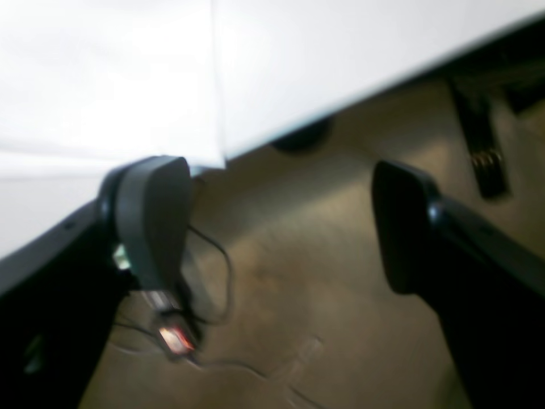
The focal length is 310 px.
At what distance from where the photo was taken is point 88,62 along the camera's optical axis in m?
0.15

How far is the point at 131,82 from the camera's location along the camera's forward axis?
0.15m

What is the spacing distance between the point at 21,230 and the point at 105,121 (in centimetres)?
7.1

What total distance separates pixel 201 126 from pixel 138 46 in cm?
4.6

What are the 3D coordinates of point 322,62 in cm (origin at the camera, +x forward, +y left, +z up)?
(16.2, -2.6, 7.4)

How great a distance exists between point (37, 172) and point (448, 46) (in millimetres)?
225

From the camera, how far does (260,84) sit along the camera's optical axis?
0.16m

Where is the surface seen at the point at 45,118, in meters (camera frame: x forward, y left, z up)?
(0.148, 0.107, 0.041)

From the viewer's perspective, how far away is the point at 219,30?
15.2 centimetres

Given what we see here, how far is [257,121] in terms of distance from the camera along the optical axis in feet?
0.54

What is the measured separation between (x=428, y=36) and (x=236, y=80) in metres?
0.11

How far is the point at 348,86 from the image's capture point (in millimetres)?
167

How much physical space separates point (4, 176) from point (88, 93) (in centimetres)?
5.8

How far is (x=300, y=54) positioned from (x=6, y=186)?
0.523 ft

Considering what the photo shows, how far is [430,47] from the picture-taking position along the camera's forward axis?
16.8 centimetres

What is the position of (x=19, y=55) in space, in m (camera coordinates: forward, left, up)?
(0.141, 0.114, 0.067)

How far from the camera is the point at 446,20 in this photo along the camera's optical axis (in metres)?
0.17

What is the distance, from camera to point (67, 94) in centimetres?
14.8
